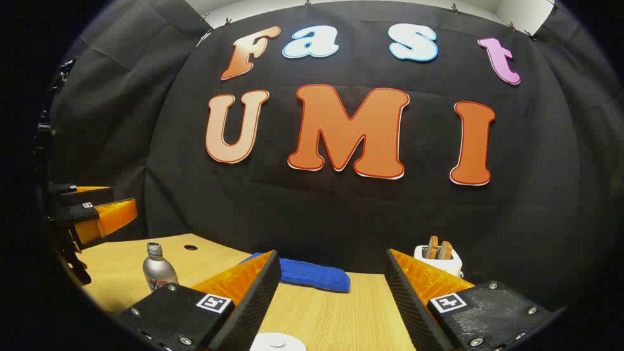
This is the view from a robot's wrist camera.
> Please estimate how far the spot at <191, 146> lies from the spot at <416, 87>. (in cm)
94.4 cm
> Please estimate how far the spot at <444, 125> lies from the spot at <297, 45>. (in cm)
70.8 cm
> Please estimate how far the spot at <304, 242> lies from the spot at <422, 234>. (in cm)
39.9 cm
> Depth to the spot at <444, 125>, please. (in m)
0.515 m
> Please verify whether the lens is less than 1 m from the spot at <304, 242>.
yes
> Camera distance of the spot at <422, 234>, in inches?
22.2 in
